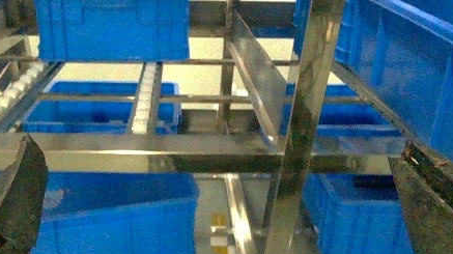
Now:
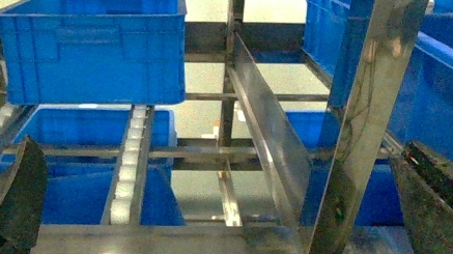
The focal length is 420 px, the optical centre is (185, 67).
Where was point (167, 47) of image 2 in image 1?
[174, 11]
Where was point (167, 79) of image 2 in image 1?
[174, 39]
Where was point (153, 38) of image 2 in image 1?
[163, 4]
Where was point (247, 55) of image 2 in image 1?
[243, 27]
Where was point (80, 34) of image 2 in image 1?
[101, 0]
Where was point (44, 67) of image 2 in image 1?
[70, 29]
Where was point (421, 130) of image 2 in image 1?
[380, 71]
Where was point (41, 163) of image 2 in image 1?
on the gripper
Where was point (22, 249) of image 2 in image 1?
on the gripper
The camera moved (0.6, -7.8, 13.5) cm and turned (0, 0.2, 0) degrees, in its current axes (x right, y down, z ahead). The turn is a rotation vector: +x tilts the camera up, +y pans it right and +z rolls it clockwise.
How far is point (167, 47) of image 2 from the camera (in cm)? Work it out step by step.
In image 1: (174, 11)
Lens distortion: small
With the camera's turn undone = (174, 11) rotated by (0, -0.2, 0) degrees = (173, 11)
Disparity in y = 11 − 47 = -36 px
Pixels from centre = 11 − 67 = -56 px
Depth = (focal length × move down − pixels from centre × move ahead) / disparity = (420 × (-7.8) − (-56) × 13.5) / (-36) = (-3276 − (-756)) / (-36) = -2520 / (-36) = 70.0 cm
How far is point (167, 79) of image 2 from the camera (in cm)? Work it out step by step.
In image 1: (174, 39)
Lens distortion: small
With the camera's turn undone = (174, 39) rotated by (0, -0.2, 0) degrees = (173, 39)
Disparity in y = 39 − 79 = -40 px
Pixels from centre = 39 − 67 = -28 px
Depth = (focal length × move down − pixels from centre × move ahead) / disparity = (420 × (-7.8) − (-28) × 13.5) / (-40) = (-3276 − (-378)) / (-40) = -2898 / (-40) = 72.5 cm
